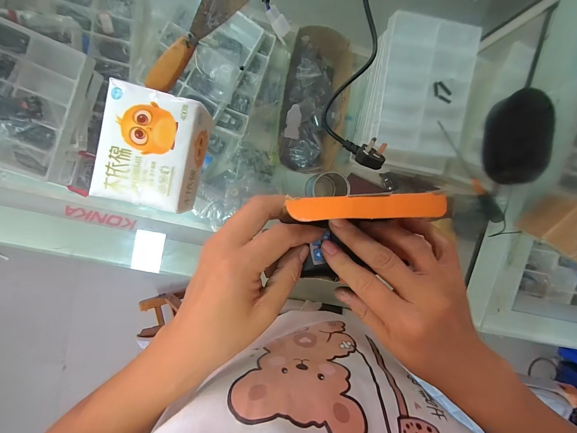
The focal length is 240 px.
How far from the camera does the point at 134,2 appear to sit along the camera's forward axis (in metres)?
0.525

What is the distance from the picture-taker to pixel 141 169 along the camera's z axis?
236 millimetres

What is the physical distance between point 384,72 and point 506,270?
1.328ft

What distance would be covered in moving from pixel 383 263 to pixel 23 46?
65.4 centimetres

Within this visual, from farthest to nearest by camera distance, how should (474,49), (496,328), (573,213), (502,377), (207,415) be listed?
(474,49) → (496,328) → (573,213) → (502,377) → (207,415)

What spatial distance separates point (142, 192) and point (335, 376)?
23.6cm

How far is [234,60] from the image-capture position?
508 mm

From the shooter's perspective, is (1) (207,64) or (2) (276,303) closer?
(2) (276,303)

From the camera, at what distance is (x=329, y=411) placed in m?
0.160

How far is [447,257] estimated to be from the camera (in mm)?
179

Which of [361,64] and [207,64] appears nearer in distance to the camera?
[207,64]

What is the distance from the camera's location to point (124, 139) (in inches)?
8.97

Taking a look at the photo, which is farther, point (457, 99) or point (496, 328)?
point (457, 99)

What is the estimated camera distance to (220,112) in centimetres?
54.2

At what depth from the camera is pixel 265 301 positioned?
157 mm

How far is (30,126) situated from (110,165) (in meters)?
0.360

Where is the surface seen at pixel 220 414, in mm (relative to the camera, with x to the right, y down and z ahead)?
(-43, 124, 152)

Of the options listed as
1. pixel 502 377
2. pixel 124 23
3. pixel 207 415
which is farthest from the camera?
pixel 124 23

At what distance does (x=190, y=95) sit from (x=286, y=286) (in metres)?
0.519

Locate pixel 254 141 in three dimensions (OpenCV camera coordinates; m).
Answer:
(-0.085, -0.188, 0.611)

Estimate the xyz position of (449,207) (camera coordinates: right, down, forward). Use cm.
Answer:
(45.4, -2.6, 68.5)

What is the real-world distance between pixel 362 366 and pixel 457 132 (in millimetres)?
501

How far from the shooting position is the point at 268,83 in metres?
0.576
